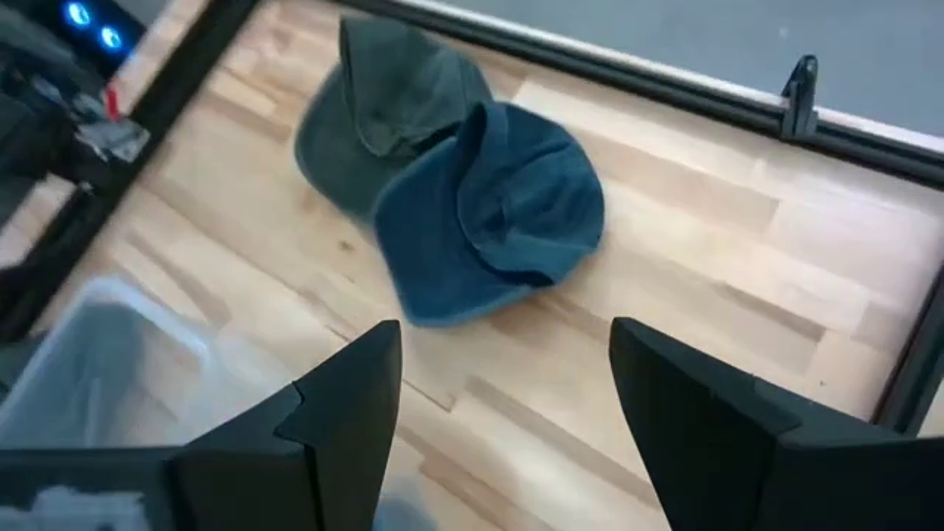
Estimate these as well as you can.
Operator: What is the distance between the camera and the hat located at [490, 213], in millimeters? Roughly is fine. Format: JSON
Robot: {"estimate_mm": 478}
